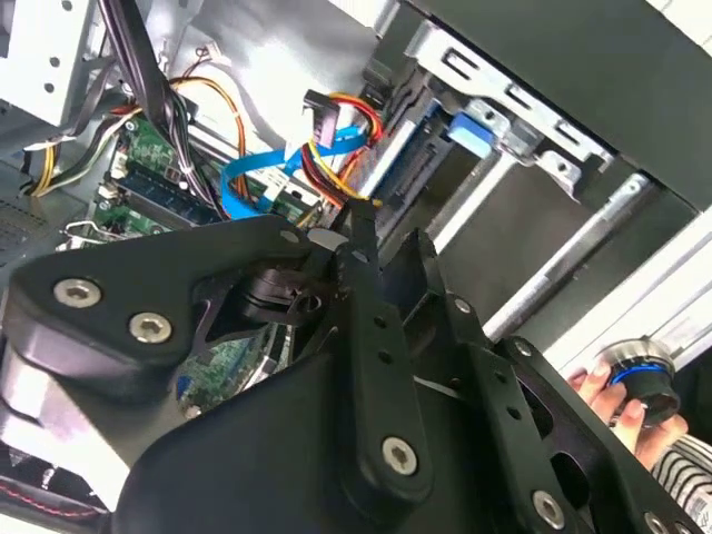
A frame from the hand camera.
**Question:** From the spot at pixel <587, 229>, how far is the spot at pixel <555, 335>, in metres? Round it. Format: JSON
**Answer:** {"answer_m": 0.05}

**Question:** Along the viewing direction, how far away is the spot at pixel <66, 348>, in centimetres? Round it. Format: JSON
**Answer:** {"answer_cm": 6}

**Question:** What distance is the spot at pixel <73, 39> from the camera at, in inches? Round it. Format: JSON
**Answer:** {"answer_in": 6}

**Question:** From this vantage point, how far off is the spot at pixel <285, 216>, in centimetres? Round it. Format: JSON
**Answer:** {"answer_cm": 34}

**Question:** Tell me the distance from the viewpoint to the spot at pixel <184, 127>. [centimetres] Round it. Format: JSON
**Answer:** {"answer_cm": 25}

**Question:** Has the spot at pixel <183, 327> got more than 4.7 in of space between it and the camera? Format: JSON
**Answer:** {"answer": false}

